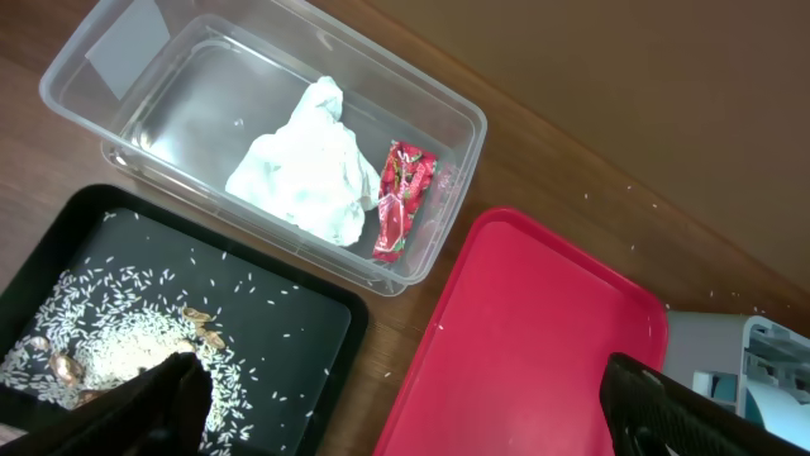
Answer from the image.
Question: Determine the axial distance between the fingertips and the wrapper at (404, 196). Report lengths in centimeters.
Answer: Estimated 34.6 centimeters.

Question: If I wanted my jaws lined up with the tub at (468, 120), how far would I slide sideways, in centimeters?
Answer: Something like 5.9 centimeters to the right.

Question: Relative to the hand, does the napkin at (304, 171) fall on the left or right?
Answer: My answer: left.

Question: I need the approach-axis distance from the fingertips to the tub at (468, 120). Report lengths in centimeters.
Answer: Around 33.0 centimeters forward.

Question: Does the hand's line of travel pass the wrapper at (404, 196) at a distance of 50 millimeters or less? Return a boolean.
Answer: False

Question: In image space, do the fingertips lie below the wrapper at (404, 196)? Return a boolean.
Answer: True.

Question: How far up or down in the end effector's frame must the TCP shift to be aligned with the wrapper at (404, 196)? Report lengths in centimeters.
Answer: Go 9.2 centimeters down.

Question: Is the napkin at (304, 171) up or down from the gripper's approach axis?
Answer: The gripper should go down.

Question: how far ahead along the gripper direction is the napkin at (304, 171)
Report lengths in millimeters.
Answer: About 307 millimeters along the axis.

